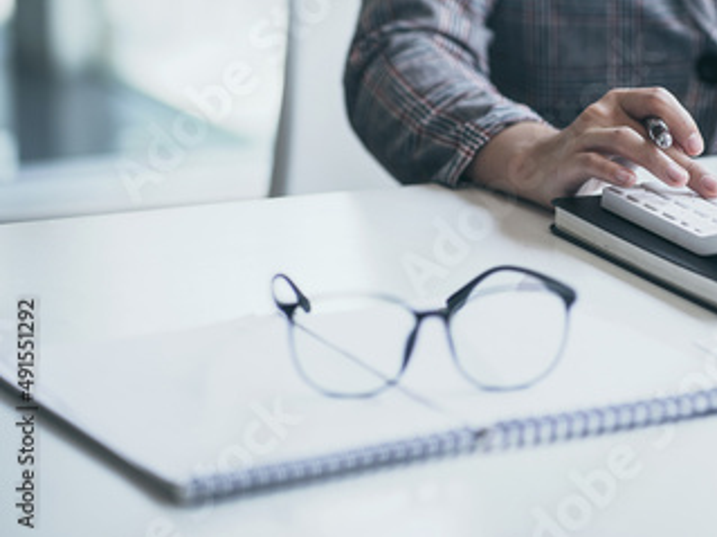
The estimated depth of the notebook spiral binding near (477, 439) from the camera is 0.909 meters.
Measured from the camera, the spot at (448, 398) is 0.948 meters away.
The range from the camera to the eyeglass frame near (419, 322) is 0.991 meters.
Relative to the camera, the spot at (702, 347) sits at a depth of 1.030 meters.
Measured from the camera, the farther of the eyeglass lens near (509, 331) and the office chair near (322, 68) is the office chair.
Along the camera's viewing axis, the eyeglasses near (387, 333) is 1.021 meters out.
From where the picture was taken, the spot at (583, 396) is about 0.957 meters away.
